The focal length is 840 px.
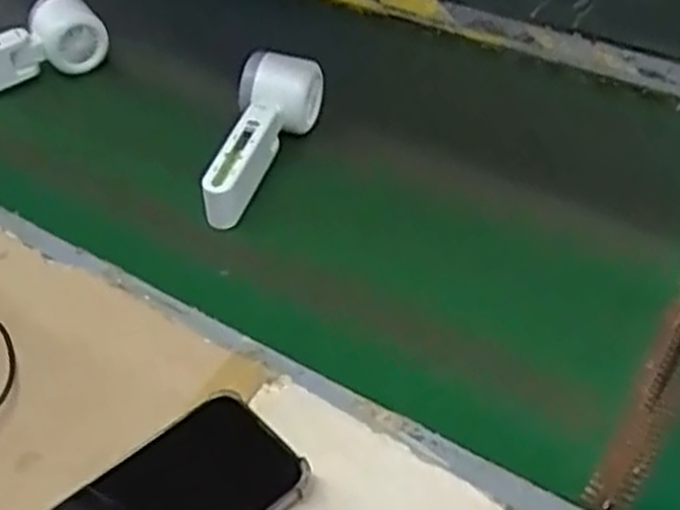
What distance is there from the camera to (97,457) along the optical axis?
449 mm

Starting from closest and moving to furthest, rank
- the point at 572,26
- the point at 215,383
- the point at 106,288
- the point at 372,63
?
the point at 215,383
the point at 106,288
the point at 372,63
the point at 572,26

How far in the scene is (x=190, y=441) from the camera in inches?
17.84

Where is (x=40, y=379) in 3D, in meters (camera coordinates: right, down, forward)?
(-0.181, 0.075, 0.501)

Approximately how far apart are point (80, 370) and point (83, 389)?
1.5cm

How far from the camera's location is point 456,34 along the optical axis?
2.763 feet

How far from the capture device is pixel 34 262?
56.8cm

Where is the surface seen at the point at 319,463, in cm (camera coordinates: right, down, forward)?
(-1.1, 11.0, 44.6)

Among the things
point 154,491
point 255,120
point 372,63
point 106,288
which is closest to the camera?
point 154,491

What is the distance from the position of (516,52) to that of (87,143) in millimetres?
412

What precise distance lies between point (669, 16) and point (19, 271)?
668mm

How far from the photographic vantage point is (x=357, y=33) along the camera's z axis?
0.81 m

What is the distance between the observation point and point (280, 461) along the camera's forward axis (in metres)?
0.44

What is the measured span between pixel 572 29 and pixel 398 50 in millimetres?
186

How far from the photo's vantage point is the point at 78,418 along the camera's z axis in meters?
0.47

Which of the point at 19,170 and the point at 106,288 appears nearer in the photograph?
the point at 106,288

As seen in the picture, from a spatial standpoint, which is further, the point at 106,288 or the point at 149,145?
the point at 149,145

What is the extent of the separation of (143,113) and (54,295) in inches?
11.38

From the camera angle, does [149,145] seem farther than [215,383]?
Yes

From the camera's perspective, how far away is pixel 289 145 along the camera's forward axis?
67.2cm

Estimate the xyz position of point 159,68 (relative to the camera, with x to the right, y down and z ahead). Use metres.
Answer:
(-0.168, -0.174, 0.777)

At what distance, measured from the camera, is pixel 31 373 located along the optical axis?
0.51m

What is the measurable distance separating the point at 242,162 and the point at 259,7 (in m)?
0.27
